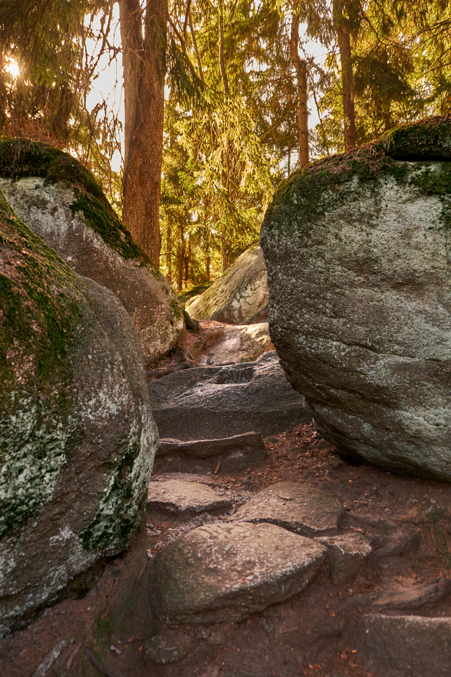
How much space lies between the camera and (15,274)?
251 centimetres

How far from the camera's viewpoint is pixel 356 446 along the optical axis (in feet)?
12.6

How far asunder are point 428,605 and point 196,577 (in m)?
1.32

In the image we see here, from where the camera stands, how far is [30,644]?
7.43 feet

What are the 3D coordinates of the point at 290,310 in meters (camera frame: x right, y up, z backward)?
(0.54, 0.23, -3.68)

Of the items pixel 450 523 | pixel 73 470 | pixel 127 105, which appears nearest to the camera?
pixel 73 470

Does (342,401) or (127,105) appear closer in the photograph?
(342,401)

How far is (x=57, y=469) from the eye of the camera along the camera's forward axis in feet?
7.91

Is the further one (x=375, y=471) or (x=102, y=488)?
(x=375, y=471)

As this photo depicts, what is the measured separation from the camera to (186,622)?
2435 millimetres

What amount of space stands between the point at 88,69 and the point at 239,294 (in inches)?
196

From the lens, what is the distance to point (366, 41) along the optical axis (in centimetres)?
1085

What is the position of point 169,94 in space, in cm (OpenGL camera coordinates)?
(-102, 444, -798)

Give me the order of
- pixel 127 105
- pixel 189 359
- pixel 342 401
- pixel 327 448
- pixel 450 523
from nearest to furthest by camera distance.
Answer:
pixel 450 523 → pixel 342 401 → pixel 327 448 → pixel 189 359 → pixel 127 105

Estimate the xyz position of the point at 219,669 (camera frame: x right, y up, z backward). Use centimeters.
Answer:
(-3, -166, -226)

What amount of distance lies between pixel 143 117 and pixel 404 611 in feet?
28.4

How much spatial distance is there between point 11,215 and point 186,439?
2931 millimetres

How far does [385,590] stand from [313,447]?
182cm

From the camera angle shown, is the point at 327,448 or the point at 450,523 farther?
the point at 327,448

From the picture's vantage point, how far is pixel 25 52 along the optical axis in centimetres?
666

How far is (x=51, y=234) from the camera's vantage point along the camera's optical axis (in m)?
6.25

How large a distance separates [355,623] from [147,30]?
9366 millimetres

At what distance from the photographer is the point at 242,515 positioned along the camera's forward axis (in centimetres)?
332
